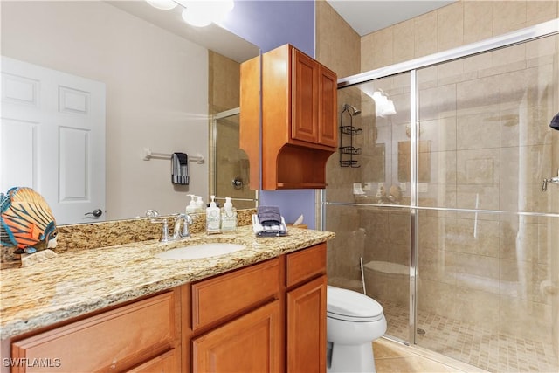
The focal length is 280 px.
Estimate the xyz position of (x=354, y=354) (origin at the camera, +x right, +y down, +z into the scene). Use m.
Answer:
(0.43, 0.97, 1.62)

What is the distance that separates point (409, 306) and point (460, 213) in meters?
0.86

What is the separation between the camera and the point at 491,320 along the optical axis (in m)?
2.16

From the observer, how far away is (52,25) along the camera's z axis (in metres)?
1.01

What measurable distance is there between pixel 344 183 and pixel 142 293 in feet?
6.67

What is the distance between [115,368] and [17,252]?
0.55 meters

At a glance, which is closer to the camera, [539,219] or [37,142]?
[37,142]

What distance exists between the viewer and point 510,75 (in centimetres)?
208

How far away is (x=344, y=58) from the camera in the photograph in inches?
106

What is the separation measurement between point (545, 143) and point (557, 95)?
0.31 meters

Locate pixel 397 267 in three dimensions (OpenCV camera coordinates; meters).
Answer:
(1.00, 0.69, 2.38)

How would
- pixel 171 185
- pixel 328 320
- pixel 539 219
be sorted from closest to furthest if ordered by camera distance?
pixel 171 185
pixel 328 320
pixel 539 219

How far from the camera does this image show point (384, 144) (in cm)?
240

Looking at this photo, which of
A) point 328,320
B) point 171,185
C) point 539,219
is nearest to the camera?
point 171,185

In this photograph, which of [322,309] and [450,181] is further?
[450,181]

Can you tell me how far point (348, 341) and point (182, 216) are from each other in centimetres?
115

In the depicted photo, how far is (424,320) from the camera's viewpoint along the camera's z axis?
2.22 meters

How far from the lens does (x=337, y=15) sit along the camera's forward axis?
259cm

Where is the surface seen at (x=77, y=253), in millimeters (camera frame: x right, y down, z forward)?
(-732, 243, 1018)

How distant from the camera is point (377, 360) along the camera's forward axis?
1.91 m

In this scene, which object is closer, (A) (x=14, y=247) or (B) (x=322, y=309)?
(A) (x=14, y=247)

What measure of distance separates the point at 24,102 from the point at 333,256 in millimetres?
2226

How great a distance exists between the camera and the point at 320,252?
1435mm
